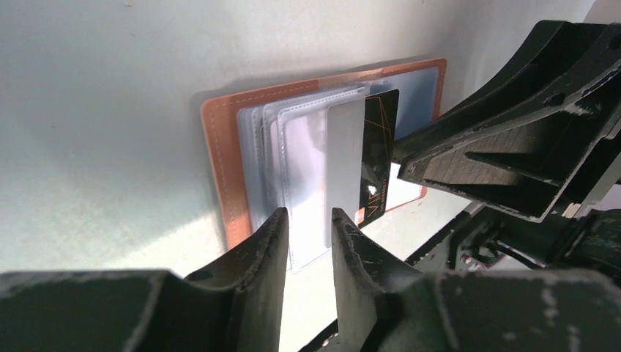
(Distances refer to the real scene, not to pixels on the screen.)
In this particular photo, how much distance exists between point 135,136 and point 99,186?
0.023 meters

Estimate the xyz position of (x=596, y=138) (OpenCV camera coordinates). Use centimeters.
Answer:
(13.9, -1.9, 15.2)

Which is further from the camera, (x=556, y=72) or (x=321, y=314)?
(x=321, y=314)

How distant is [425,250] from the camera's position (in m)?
0.308

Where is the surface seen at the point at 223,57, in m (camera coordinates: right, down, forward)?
(-0.035, -0.047, 0.124)

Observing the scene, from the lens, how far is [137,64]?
10.8cm

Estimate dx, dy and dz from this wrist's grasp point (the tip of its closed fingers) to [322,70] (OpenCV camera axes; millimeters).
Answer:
(7, -70, 5)

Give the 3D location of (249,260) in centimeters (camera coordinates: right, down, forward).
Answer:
(-1.7, 2.2, 8.4)

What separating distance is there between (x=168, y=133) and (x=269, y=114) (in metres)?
0.040

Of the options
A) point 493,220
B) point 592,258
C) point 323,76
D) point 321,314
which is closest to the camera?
point 323,76

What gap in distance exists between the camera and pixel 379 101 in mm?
166

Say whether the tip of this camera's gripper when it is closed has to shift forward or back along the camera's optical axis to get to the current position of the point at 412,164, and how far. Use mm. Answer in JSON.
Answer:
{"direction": "forward", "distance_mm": 24}

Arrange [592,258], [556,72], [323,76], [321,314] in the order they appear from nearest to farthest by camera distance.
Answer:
[323,76] → [556,72] → [321,314] → [592,258]

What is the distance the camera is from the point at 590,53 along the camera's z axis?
150 millimetres

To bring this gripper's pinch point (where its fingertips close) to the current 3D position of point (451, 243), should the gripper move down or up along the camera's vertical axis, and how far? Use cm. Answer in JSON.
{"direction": "down", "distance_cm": 5.1}

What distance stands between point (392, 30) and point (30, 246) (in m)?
0.187

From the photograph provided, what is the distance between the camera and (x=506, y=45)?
0.808 feet

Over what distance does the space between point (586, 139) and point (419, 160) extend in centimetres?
8.0

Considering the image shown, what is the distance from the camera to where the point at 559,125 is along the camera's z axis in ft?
0.538

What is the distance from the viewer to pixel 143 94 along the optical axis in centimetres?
11.3

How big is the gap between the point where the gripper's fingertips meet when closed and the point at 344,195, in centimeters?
3.5

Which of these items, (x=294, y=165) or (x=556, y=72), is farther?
(x=556, y=72)

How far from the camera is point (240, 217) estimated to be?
15.5cm

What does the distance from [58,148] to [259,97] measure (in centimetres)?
7.5

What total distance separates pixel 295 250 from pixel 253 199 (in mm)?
39

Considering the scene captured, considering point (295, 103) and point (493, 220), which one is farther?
point (493, 220)

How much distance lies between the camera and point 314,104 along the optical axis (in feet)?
0.458
